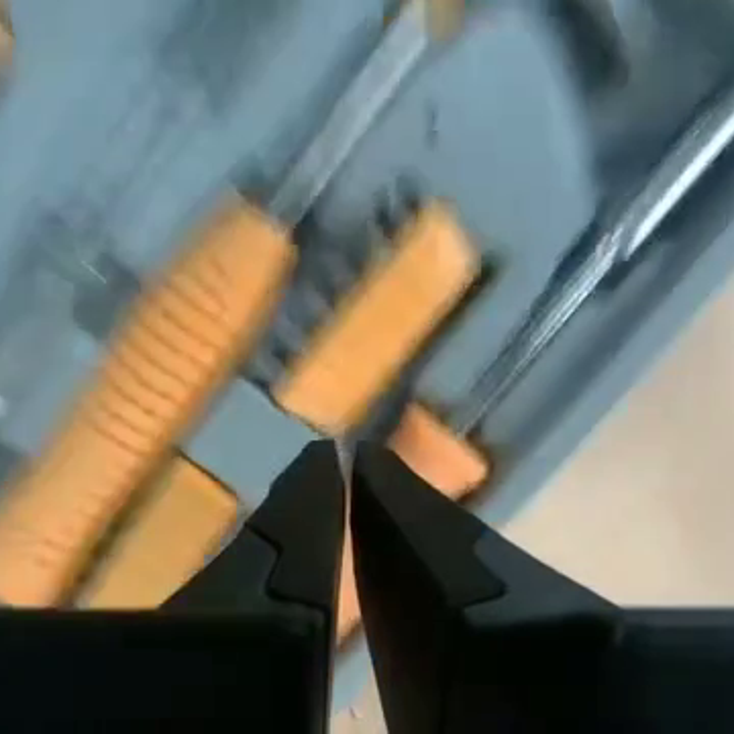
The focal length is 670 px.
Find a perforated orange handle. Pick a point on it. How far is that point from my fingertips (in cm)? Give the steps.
Where the fingertips would meet: at (367, 479), depth ~ 10.9 cm
Perforated orange handle: at (194, 323), depth ~ 13.4 cm
Forward = object depth - fingertip depth = 13.4 - 10.9 = 2.5 cm
Right of the fingertips ~ -3.2 cm
Down from the fingertips ~ -2.7 cm
Straight-line distance = sqrt(forward**2 + right**2 + down**2) = sqrt(2.5**2 + (-3.2)**2 + (-2.7)**2) = 4.9 cm
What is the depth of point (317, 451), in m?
0.102
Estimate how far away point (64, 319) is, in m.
0.143
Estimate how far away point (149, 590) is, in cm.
14.7
